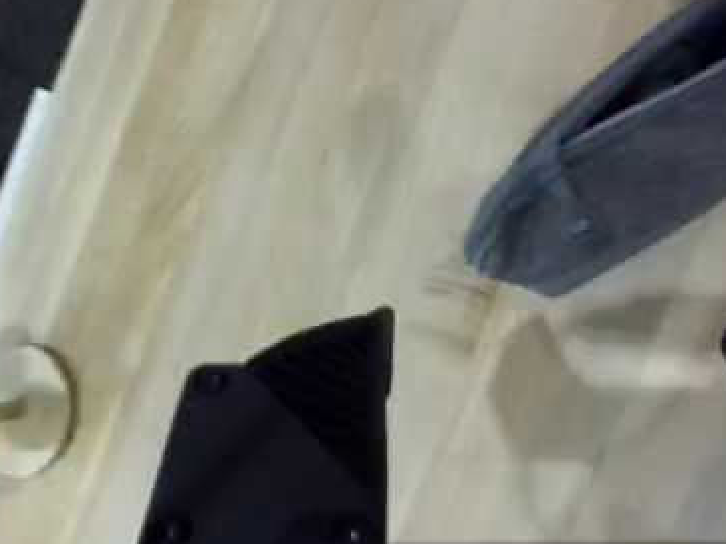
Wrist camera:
Q: From the camera, how far is the spot at pixel (404, 113)? (Unit: centimetres) Tell me briefly.
A: About 47.0 cm from the camera.
Q: distance camera the spot at pixel (406, 510)
(Unit: centimetres) Tell me briefly.
A: 43.9 cm, roughly.
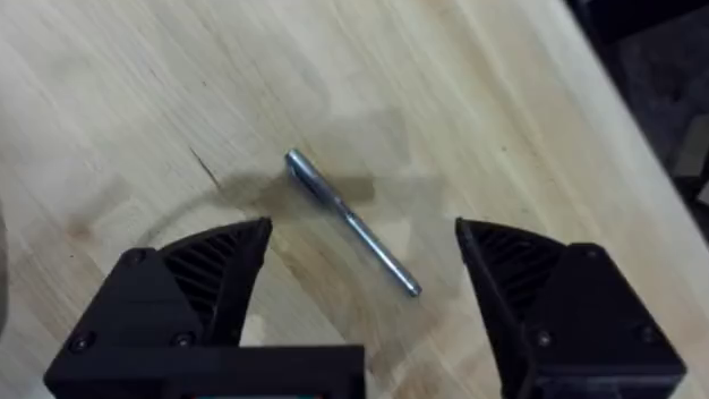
Q: From the camera, how far is the spot at pixel (195, 51)? (Unit: centimetres) Tell me briefly.
A: About 27.8 cm from the camera.
Q: distance camera the spot at pixel (685, 218)
(Unit: centimetres) Tell me briefly.
A: 38.2 cm, roughly.
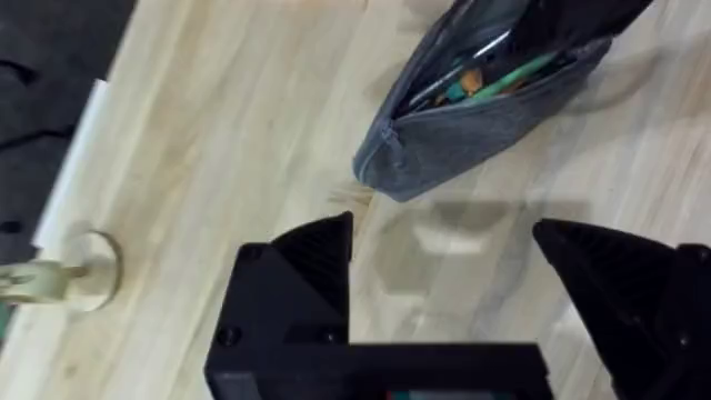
Q: From the camera, how far is the spot at pixel (312, 378)? (Unit: centimetres) Tell me briefly.
A: About 10.8 cm from the camera.
Q: distance camera the spot at pixel (643, 90)
(Unit: centimetres) Tell me briefly.
A: 36.1 cm, roughly.
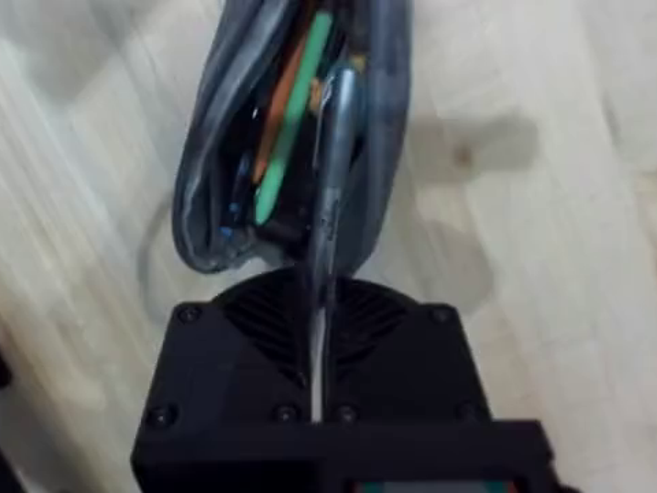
Q: From the camera, how far is the spot at pixel (487, 263)? (Unit: centimetres) Tell me briefly.
A: About 31.1 cm from the camera.
Q: distance camera the spot at pixel (138, 122)
(Unit: centimetres) Tell me briefly.
A: 29.1 cm, roughly.
